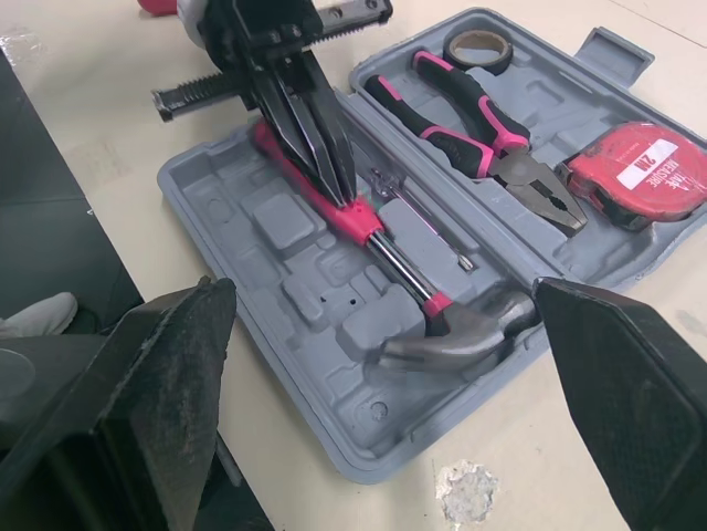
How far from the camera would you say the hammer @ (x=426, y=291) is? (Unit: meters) 0.19 m
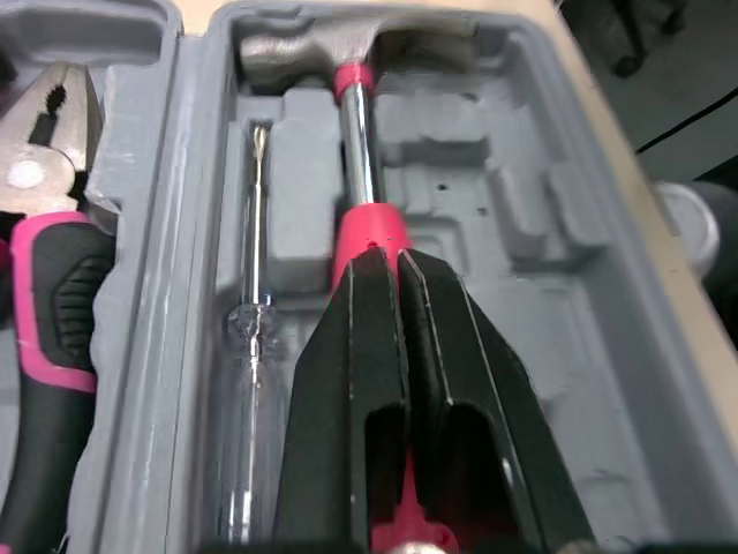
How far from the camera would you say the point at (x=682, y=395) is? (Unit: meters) 0.10 m
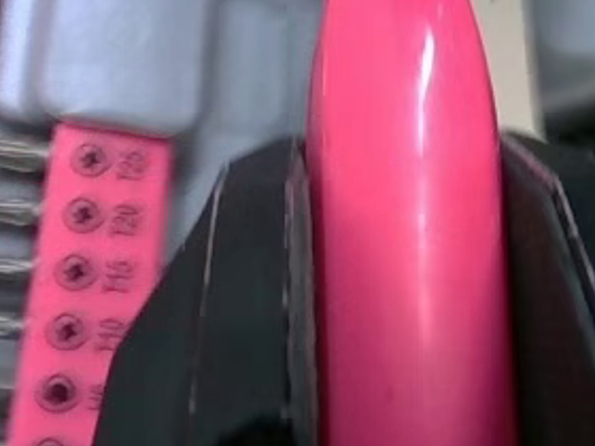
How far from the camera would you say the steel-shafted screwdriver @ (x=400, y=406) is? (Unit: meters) 0.07 m
